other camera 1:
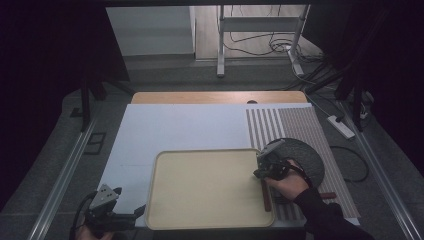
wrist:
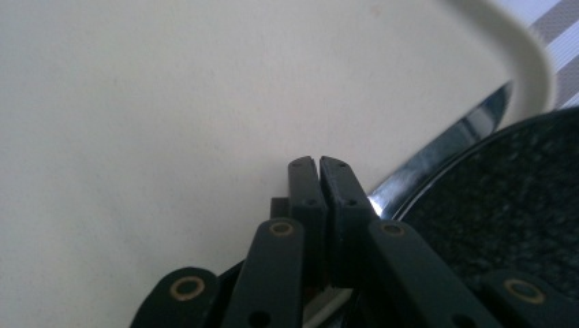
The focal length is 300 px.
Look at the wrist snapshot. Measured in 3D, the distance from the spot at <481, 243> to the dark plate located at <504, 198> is 27 mm.
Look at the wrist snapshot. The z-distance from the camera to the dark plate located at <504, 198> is 99 mm.
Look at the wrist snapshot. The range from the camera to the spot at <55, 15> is 154 mm.
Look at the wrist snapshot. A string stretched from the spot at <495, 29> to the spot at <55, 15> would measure 213 mm.
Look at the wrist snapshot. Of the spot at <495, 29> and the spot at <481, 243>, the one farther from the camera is the spot at <495, 29>.
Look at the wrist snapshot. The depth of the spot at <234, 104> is 133 mm.
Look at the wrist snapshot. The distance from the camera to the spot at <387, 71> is 130 mm.
